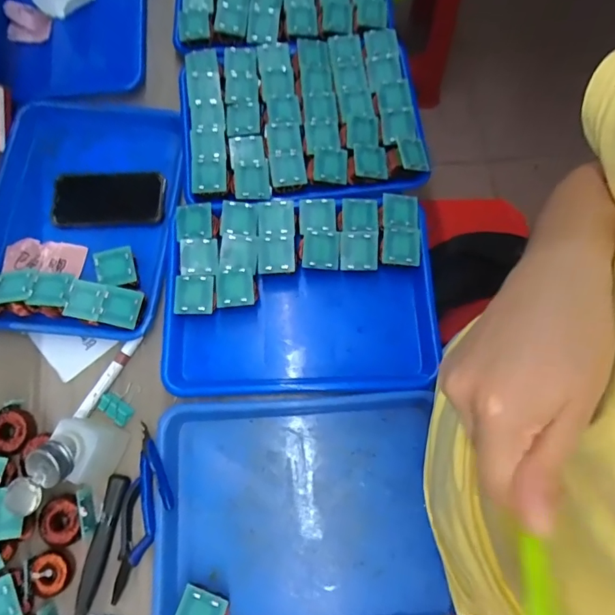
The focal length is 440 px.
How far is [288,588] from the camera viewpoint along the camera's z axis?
1.604 ft

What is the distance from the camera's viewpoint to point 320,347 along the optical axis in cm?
55.5

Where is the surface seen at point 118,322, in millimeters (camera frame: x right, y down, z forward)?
(-225, 18, 524)

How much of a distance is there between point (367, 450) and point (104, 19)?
786 mm

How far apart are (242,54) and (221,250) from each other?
324mm

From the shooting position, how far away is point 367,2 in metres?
0.681

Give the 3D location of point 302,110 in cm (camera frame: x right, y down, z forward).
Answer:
(-0.7, -27.6, 61.2)

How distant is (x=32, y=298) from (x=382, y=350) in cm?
43.1

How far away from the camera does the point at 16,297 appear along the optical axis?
1.738ft

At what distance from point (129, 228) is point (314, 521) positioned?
1.438 feet

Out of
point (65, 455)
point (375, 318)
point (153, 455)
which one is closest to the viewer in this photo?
point (65, 455)

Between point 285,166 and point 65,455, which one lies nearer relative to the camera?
point 65,455

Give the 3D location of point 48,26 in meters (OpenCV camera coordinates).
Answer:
(-0.438, -0.473, 0.726)

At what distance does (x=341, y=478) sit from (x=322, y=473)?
0.93 inches

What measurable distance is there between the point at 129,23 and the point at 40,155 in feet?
0.855

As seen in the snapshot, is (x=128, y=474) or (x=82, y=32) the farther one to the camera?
(x=82, y=32)

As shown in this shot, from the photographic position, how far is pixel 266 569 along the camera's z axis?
1.624 ft

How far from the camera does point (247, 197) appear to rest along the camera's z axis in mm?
568

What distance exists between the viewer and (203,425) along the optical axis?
0.529 m

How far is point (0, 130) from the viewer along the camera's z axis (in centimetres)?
60.7

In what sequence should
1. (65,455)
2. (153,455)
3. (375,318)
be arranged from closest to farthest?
(65,455) < (153,455) < (375,318)

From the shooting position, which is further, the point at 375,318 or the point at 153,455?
the point at 375,318

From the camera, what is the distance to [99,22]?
2.344 feet
